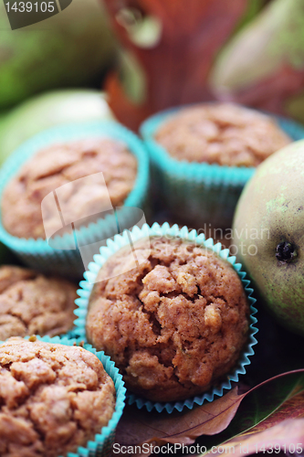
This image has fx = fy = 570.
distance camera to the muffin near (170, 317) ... 193 mm
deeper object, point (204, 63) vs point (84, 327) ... point (204, 63)
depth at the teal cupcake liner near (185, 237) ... 212 mm
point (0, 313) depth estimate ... 220 mm
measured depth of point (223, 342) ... 198 mm
